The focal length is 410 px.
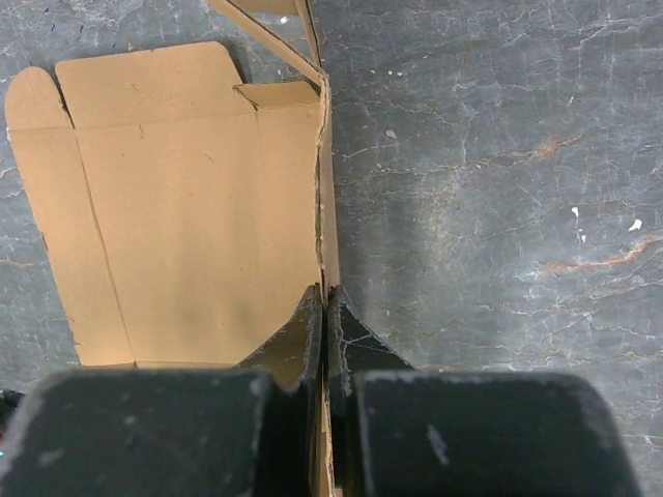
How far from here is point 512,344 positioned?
0.370 metres

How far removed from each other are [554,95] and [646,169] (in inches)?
3.61

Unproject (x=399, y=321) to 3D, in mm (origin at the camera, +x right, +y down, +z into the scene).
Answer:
(64, 68, 382)

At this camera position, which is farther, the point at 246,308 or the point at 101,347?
the point at 101,347

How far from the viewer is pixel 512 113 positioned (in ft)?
1.019

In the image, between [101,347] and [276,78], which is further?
[101,347]

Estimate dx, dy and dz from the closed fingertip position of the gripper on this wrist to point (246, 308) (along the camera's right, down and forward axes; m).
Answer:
(-0.084, 0.041, 0.256)

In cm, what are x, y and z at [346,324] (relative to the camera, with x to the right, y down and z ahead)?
(0.4, 1.9, 10.5)

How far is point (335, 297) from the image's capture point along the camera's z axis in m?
0.129

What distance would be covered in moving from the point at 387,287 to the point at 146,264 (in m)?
0.239

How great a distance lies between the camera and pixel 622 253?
0.329m

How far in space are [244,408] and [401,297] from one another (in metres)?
0.350

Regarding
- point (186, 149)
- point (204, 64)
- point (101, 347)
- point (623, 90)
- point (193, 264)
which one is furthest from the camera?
point (101, 347)

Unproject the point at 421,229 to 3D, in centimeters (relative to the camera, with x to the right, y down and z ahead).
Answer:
(7.8, -1.8, 35.1)

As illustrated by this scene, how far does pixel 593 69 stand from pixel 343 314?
0.300 metres

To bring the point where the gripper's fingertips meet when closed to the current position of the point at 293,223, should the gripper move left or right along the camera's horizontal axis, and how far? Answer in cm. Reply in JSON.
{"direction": "left", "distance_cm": 3.2}

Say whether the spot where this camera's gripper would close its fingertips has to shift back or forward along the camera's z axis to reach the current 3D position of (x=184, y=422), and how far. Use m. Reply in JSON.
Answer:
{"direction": "back", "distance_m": 0.118}

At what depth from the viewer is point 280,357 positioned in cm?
8.3

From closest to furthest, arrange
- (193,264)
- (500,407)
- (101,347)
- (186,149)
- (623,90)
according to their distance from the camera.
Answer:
(500,407) → (623,90) → (186,149) → (193,264) → (101,347)

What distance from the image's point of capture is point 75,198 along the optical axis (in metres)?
0.395

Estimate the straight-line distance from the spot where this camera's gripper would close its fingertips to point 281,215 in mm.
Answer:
222

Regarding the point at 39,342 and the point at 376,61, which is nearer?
the point at 376,61

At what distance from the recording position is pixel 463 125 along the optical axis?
0.319 m

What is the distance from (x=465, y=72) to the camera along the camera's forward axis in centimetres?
30.7

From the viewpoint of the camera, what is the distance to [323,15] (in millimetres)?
311

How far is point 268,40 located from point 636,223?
1.069ft

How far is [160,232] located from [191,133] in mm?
101
